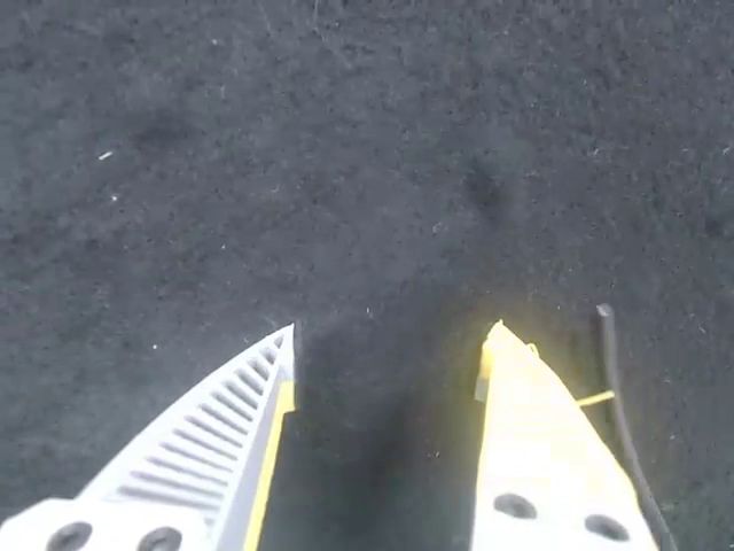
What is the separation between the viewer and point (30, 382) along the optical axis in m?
0.124

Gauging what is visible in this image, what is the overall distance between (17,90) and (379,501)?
141mm

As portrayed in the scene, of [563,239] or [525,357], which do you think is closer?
[525,357]

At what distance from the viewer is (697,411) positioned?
0.179 metres

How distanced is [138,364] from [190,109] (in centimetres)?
6.6

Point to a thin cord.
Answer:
(614, 385)

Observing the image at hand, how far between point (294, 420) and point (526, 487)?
0.244ft

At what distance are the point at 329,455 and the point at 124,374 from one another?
0.189ft

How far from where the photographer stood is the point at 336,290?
14.4 cm

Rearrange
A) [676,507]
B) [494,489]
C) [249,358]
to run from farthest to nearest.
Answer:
[676,507] > [249,358] > [494,489]

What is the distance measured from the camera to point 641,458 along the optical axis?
0.564 ft

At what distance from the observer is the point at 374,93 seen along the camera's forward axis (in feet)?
0.491

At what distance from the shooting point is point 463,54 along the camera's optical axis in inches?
6.18

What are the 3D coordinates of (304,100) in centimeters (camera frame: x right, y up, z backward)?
(-1.4, 4.6, -14.4)

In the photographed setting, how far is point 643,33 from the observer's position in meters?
0.175

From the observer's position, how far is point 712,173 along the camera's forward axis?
182mm

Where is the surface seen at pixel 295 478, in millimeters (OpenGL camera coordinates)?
(-16, -57, -141)

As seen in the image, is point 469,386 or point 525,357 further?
point 469,386
